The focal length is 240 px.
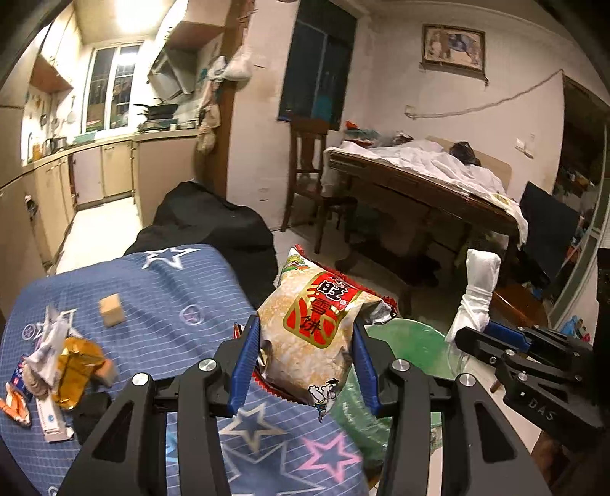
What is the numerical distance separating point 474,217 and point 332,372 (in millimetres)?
774

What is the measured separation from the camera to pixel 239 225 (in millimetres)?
1279

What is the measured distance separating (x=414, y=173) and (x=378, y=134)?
49.11 inches

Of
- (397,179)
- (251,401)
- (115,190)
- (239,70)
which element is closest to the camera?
(251,401)

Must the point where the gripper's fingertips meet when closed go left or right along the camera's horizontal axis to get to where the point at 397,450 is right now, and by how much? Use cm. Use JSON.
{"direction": "right", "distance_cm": 2.4}

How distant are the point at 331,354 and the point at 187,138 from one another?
5.701 feet

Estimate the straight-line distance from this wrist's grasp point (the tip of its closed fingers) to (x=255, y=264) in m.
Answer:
1.204

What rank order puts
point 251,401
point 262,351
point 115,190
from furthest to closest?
point 115,190 → point 251,401 → point 262,351

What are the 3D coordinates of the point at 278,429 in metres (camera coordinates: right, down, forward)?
(-0.032, 0.202, 0.227)

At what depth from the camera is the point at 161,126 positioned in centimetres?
151.9

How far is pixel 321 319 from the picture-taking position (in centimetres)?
10.8

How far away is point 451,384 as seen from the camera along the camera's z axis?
0.066 m

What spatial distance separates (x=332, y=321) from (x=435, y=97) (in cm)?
218.0

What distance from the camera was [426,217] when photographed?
86.0cm

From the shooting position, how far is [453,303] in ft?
4.477

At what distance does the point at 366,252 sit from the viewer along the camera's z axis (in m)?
1.391

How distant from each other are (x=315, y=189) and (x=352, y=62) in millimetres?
1434

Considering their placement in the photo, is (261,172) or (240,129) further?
(261,172)

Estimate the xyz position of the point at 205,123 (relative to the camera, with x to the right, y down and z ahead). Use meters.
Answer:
(-0.643, -0.891, 1.224)

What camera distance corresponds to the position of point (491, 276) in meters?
0.130

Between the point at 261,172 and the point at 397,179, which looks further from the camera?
the point at 261,172

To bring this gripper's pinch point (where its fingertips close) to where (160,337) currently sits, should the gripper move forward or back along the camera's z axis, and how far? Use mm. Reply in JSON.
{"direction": "forward", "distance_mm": 173}

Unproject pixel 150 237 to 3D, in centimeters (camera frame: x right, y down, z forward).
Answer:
(-89.2, -13.8, 113.4)

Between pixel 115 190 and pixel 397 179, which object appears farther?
pixel 115 190

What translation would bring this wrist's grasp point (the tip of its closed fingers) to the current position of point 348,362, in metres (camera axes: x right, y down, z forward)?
(0.021, 0.014, -0.026)

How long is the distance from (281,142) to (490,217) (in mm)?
1468

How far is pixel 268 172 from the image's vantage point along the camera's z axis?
1642 mm
